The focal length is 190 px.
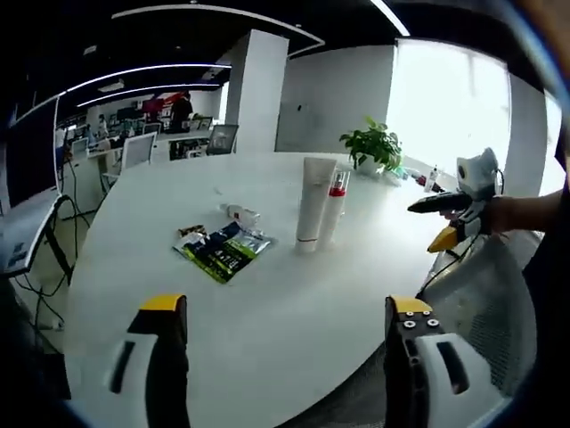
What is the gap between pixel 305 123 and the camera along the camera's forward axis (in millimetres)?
3295

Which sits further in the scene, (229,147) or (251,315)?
(229,147)

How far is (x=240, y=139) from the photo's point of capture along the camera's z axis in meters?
2.766

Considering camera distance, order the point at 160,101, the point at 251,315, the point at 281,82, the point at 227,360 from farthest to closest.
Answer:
the point at 160,101
the point at 281,82
the point at 251,315
the point at 227,360

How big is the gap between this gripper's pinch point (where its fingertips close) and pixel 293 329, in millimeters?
144

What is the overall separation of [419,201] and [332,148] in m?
2.961

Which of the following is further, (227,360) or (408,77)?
(408,77)

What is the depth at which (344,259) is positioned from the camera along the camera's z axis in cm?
36.6

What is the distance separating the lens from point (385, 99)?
2039 millimetres

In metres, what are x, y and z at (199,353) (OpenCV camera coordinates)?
(-0.110, 0.172, 0.165)

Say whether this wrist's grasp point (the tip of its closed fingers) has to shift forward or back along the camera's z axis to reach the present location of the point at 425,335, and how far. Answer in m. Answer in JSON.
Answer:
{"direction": "back", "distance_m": 0.070}

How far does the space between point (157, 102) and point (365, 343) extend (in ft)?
17.459

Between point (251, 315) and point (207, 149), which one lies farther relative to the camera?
point (207, 149)

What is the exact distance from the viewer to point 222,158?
101.2 centimetres

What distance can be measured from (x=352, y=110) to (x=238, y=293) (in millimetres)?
3063

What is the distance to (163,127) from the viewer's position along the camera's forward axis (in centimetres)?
327.3

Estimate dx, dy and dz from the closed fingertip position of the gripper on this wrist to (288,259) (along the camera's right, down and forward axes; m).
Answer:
(0.002, 0.035, 0.225)

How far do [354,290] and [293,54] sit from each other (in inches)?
186.52

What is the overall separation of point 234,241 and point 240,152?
9.202 ft

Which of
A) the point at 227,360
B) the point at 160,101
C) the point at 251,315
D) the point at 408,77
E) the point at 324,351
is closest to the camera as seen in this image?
the point at 227,360

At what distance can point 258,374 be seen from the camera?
0.517 feet

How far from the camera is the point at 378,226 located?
50.7 centimetres

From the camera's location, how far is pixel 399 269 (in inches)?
13.58

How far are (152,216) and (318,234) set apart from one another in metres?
0.425

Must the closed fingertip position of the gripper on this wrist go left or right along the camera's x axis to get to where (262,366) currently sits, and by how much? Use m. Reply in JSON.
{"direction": "left", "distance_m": 0.029}

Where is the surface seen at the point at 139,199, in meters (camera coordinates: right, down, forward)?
(-0.493, -0.049, 0.476)

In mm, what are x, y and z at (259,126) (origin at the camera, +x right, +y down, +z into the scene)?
(-477, -1448, 2844)
